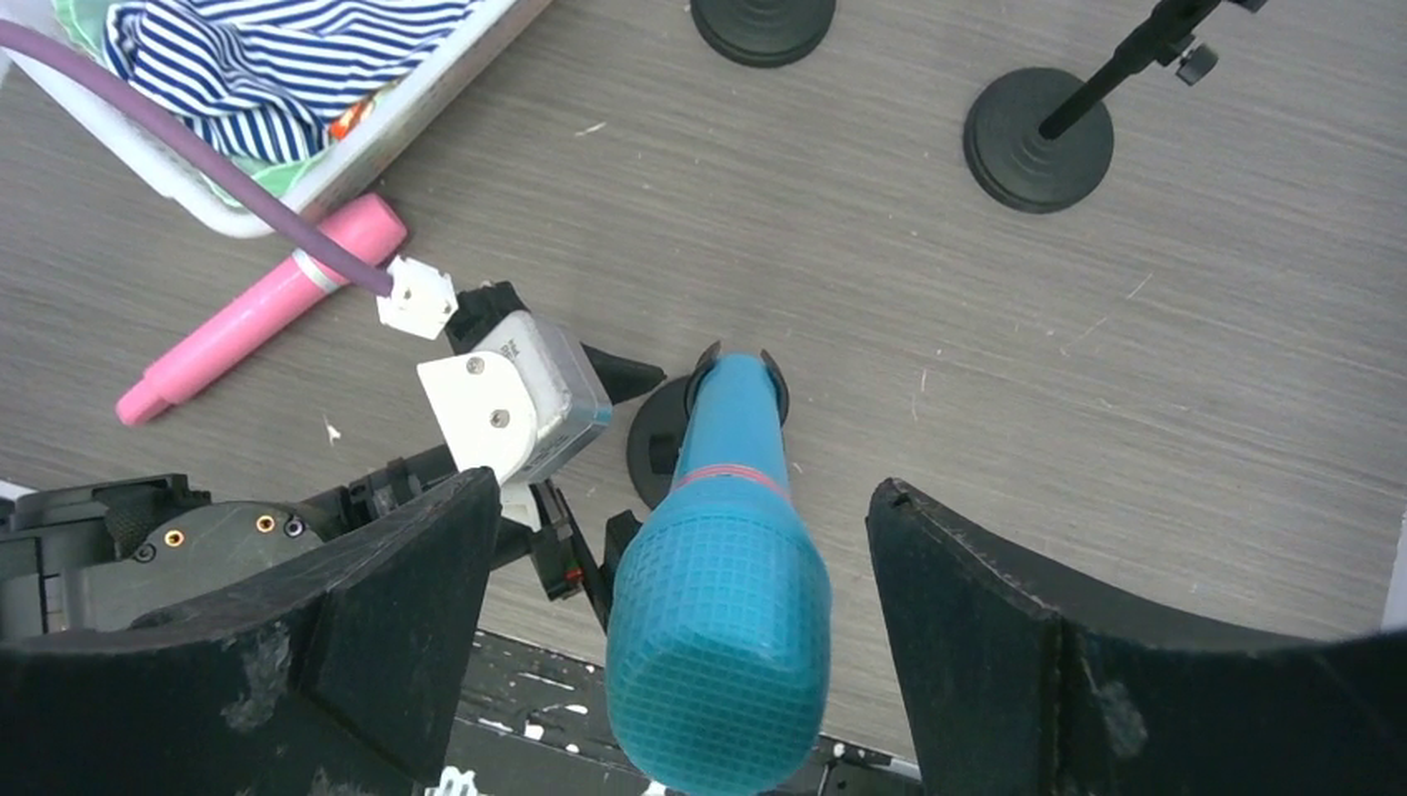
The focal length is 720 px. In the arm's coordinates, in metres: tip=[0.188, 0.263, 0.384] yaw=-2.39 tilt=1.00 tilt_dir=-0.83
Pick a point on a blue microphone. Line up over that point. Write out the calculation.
Blue microphone: at (720, 612)
Spot straight below the gripper: (680, 493)
Gap right in the image ≈ 0.007 m
Gap up in the image ≈ -0.019 m
Image right, in the arm's axes = (cos(yaw), sin(yaw)) = (cos(-2.39), sin(-2.39)) = (-0.731, -0.683)
Image up, in the arm's axes = (-sin(yaw), cos(yaw)) = (0.683, -0.731)
Move = gap right * image right + gap up * image up = 0.007 * (-0.731, -0.683) + (-0.019) * (0.683, -0.731) = (-0.018, 0.009) m
Goal = tip + move = (0.188, 0.263) + (-0.018, 0.009) = (0.170, 0.272) m
Distance to move = sqrt((-0.018)^2 + 0.009^2) = 0.02012 m
Lined up to begin with (within 0.02 m)? 0.02012 >= 0.02, so no
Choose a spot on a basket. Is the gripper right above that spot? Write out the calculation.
Basket: at (344, 169)
Spot straight below the gripper: (680, 493)
Gap right in the image ≈ -0.201 m
Gap up in the image ≈ 0.195 m
Image right, in the arm's axes = (cos(yaw), sin(yaw)) = (cos(-2.39), sin(-2.39)) = (-0.731, -0.683)
Image up, in the arm's axes = (-sin(yaw), cos(yaw)) = (0.683, -0.731)
Move = gap right * image right + gap up * image up = -0.201 * (-0.731, -0.683) + 0.195 * (0.683, -0.731) = (0.280, -0.005) m
Goal = tip + move = (0.188, 0.263) + (0.280, -0.005) = (0.468, 0.258) m
Distance to move = sqrt(0.280^2 + (-0.005)^2) = 0.280 m
Lined up (within 0.02 m)? 0.280 >= 0.02, so no
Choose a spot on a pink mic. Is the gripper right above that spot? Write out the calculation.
Pink mic: at (364, 224)
Spot straight below the gripper: (680, 493)
Gap right in the image ≈ -0.216 m
Gap up in the image ≈ 0.185 m
Image right, in the arm's axes = (cos(yaw), sin(yaw)) = (cos(-2.39), sin(-2.39)) = (-0.731, -0.683)
Image up, in the arm's axes = (-sin(yaw), cos(yaw)) = (0.683, -0.731)
Move = gap right * image right + gap up * image up = -0.216 * (-0.731, -0.683) + 0.185 * (0.683, -0.731) = (0.284, 0.012) m
Goal = tip + move = (0.188, 0.263) + (0.284, 0.012) = (0.472, 0.275) m
Distance to move = sqrt(0.284^2 + 0.012^2) = 0.284 m
Lined up (within 0.02 m)? 0.284 >= 0.02, so no
